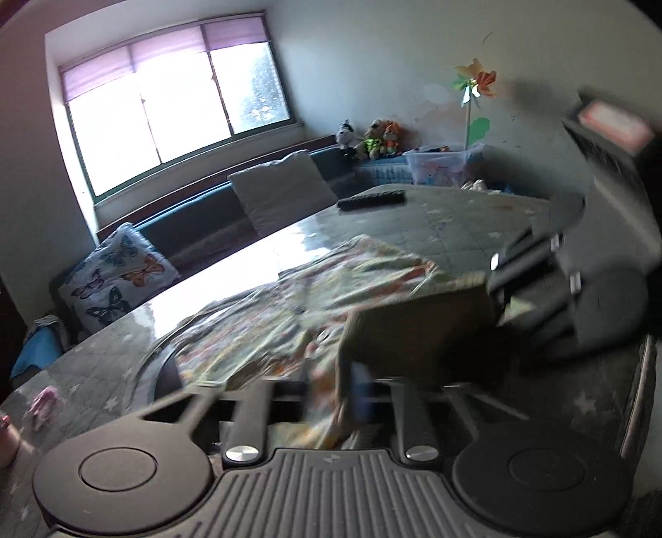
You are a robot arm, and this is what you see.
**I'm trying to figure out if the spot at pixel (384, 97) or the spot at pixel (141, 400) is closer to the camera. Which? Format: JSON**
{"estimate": "spot at pixel (141, 400)"}

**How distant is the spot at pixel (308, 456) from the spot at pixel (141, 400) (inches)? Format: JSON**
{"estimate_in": 12.7}

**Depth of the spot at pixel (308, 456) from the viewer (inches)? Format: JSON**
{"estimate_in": 2.5}

